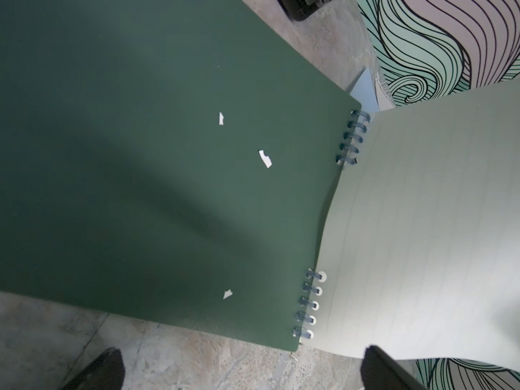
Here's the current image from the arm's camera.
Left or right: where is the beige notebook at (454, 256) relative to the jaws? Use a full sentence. From the hand's current position, the beige notebook at (454, 256) is to the right.
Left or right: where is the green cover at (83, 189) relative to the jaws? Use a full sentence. From the hand's current position, the green cover at (83, 189) is to the left.
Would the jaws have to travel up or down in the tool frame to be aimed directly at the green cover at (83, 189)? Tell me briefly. It's up in the gripper's frame.
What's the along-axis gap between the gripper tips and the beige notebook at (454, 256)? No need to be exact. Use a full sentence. The forward distance from the fingertips along the tool axis to the beige notebook at (454, 256) is 2 inches.
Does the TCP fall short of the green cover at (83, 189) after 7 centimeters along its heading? no
